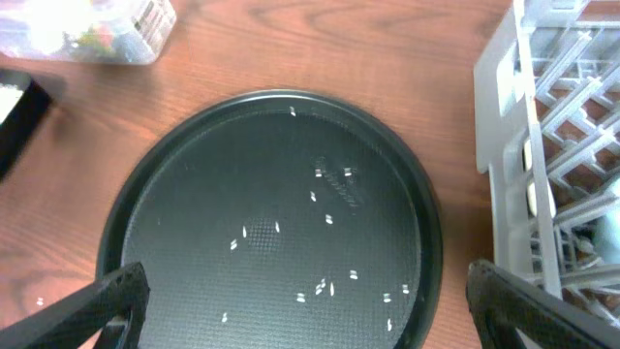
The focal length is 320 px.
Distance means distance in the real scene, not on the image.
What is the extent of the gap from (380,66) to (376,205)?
0.196m

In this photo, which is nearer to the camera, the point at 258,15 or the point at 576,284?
the point at 576,284

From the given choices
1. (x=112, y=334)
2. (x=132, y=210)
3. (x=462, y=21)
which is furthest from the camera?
(x=462, y=21)

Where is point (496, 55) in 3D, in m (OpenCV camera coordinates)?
(0.205, -0.127, 0.337)

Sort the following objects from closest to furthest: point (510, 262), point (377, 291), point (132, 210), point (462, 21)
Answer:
point (510, 262) → point (377, 291) → point (132, 210) → point (462, 21)

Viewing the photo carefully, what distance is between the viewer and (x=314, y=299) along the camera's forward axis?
1.017 feet

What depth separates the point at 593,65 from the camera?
0.358 metres

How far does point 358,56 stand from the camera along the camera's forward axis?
0.432 metres

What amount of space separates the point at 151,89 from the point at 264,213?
0.268m

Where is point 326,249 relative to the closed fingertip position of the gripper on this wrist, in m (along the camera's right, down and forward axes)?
(0.021, 0.045, 0.233)

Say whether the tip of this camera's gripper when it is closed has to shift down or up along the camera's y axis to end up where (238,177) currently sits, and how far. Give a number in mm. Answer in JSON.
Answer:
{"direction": "up", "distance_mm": 29}

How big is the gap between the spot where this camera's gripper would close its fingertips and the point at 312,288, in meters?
0.234

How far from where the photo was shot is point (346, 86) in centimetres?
41.5

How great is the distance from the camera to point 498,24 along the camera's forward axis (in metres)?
0.424

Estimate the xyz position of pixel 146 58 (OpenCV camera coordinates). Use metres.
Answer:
(-0.242, -0.173, 0.472)

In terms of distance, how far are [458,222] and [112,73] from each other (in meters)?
0.527

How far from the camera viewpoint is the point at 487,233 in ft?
1.039

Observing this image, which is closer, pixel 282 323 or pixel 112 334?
pixel 112 334

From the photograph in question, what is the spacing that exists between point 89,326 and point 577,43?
0.409 meters

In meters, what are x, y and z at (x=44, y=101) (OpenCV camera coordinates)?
(-0.394, -0.107, 0.466)

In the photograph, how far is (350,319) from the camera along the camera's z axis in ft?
0.979

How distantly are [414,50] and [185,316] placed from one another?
0.425 metres

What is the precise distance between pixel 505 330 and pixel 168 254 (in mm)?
342

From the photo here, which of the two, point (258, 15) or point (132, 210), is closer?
point (132, 210)

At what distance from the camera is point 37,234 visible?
0.386m

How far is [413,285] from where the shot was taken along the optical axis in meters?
0.303

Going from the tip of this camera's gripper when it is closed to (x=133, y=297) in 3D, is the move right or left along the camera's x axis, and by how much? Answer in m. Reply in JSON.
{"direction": "left", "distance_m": 0.048}
